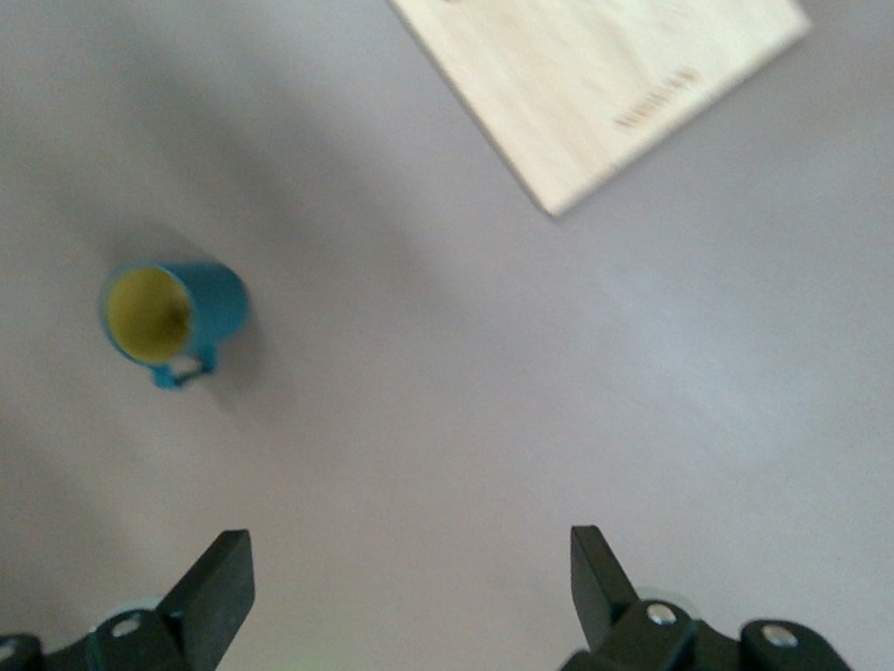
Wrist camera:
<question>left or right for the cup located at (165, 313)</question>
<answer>Left, I think.</answer>
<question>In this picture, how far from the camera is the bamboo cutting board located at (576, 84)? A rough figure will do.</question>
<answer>433 millimeters or so.</answer>
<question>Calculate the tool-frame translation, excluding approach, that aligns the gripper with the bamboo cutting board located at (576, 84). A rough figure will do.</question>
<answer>115 millimeters to the right and 231 millimeters up should do it.</answer>
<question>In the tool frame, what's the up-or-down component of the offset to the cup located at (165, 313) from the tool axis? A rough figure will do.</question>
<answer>Jog 43 millimeters up.</answer>
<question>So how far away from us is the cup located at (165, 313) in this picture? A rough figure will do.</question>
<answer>About 487 millimeters from the camera.</answer>
